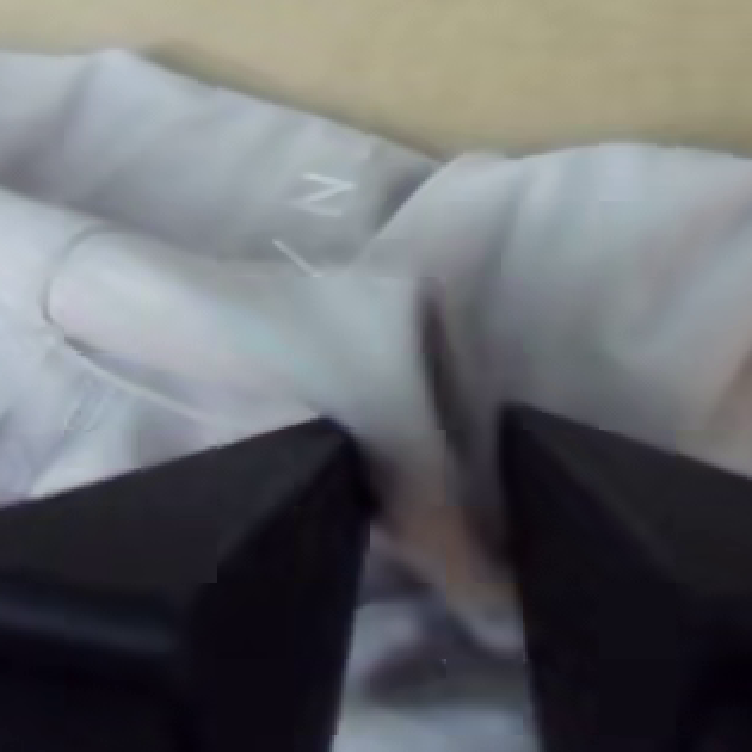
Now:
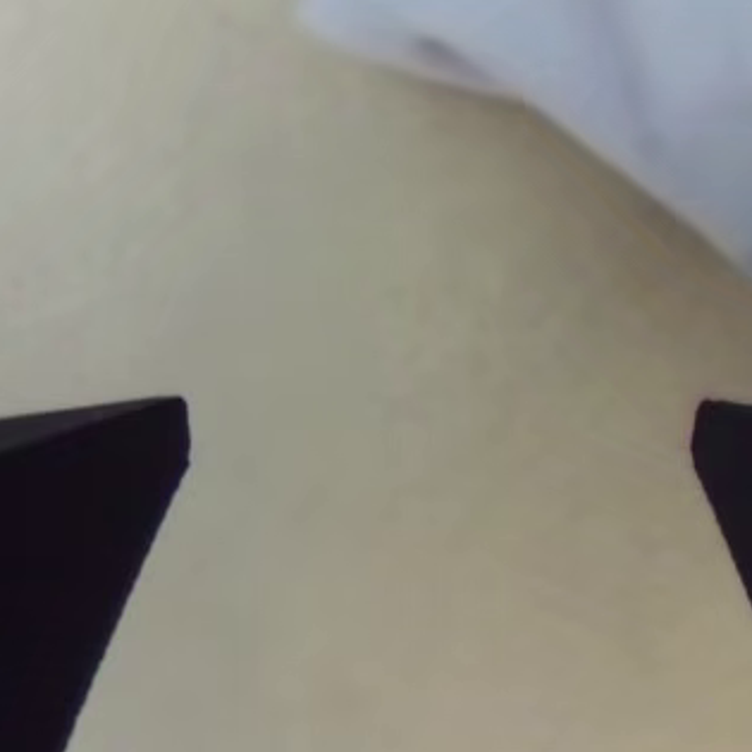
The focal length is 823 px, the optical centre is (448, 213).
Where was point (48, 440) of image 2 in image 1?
on the gripper
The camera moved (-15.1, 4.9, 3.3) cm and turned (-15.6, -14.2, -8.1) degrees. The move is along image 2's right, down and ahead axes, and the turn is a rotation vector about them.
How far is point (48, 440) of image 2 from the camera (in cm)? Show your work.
Same point in image 1: it moves with the camera, so can't triangulate
Estimated depth ~ 6.9 cm
